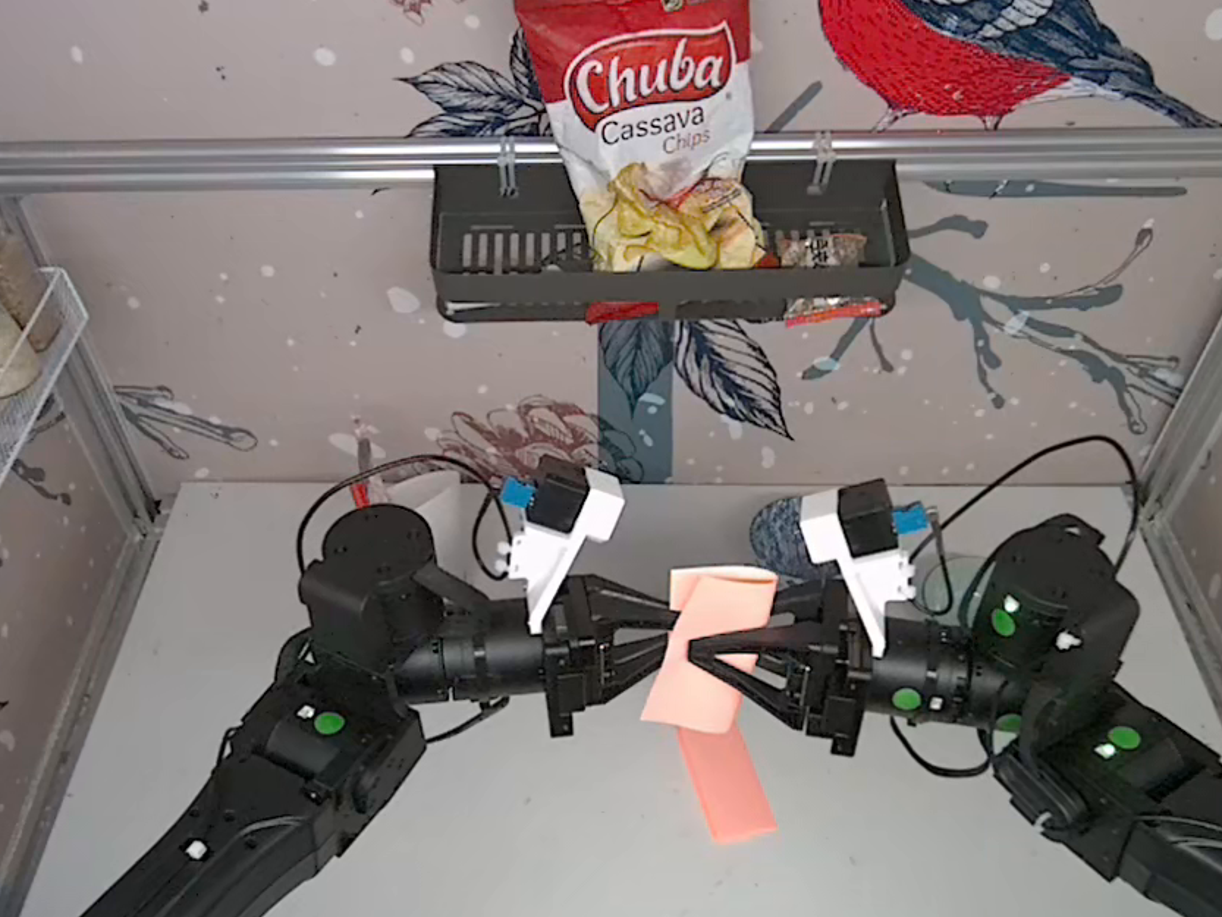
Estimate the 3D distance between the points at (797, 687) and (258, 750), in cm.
29.8
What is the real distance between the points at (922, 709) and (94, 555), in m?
0.973
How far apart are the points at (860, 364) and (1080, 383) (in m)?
0.253
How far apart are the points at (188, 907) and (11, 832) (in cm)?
67.0
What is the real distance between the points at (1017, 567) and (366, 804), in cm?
35.8
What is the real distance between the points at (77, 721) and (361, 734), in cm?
70.4
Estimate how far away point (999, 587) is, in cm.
54.5
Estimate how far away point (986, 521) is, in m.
1.212
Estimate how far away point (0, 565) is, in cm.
102.1
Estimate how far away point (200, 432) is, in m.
1.216
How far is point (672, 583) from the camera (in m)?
0.619
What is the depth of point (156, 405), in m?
1.185
